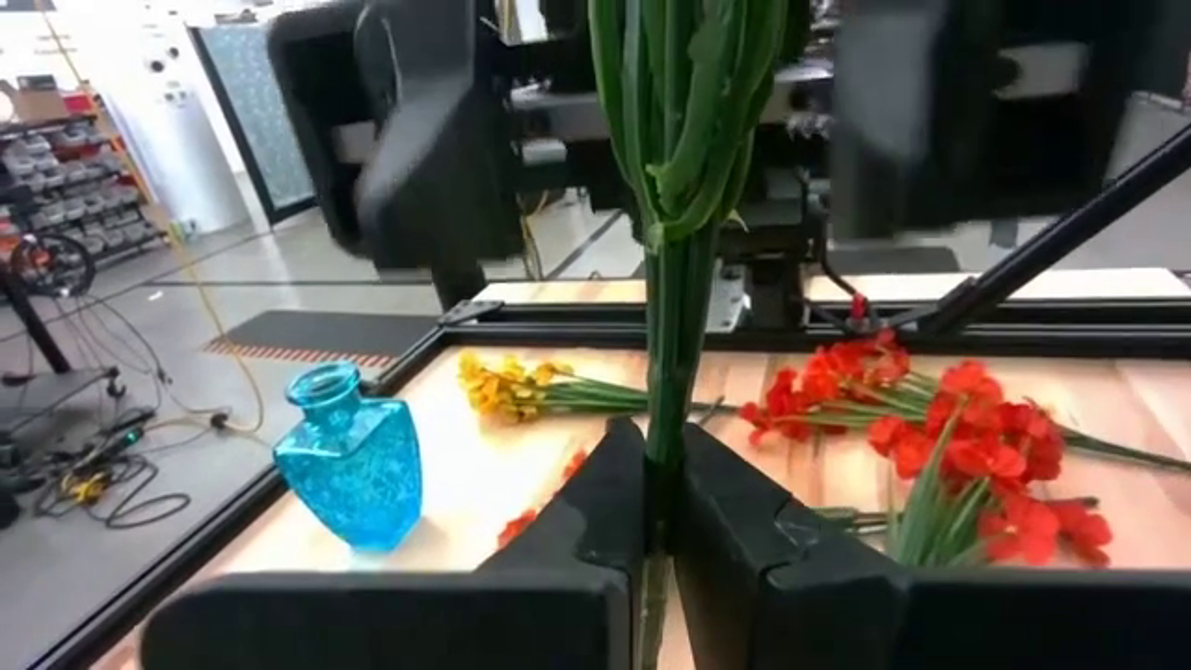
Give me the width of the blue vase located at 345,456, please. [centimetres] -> 8.9 centimetres
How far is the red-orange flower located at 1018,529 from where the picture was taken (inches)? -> 12.3 inches
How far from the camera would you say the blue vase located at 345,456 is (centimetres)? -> 37.4 centimetres
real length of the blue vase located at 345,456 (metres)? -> 0.125 metres
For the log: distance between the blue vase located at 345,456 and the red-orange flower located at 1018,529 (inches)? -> 15.1 inches
